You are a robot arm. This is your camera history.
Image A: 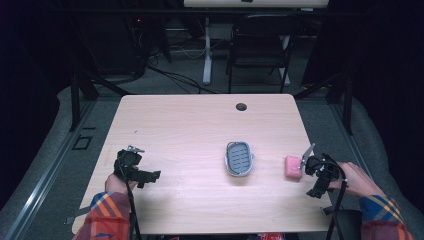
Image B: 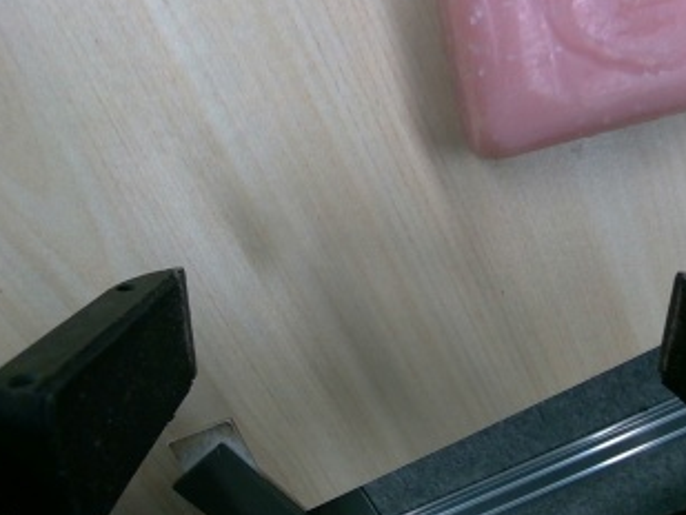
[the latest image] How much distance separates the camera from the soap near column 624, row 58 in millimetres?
94
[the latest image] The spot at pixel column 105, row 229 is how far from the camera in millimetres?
136
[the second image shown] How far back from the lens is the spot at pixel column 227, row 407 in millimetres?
150
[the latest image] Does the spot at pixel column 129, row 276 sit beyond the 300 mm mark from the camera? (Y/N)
N.
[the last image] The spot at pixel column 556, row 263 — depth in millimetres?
136
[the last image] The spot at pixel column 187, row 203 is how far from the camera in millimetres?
133
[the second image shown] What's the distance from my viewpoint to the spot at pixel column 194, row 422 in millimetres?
151
